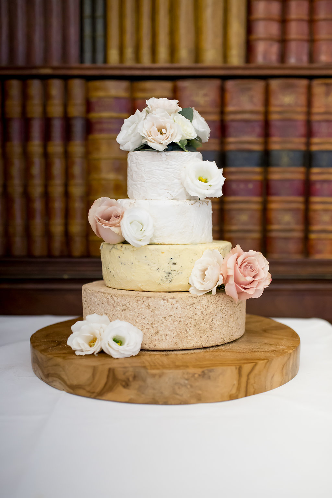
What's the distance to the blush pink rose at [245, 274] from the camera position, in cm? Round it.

85 centimeters

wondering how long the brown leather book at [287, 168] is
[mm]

319 millimeters

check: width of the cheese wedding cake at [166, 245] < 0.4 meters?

Yes

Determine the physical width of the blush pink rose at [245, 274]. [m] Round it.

0.07 meters

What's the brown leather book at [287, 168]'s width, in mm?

66 millimeters

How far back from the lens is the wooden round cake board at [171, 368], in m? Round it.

0.78 meters

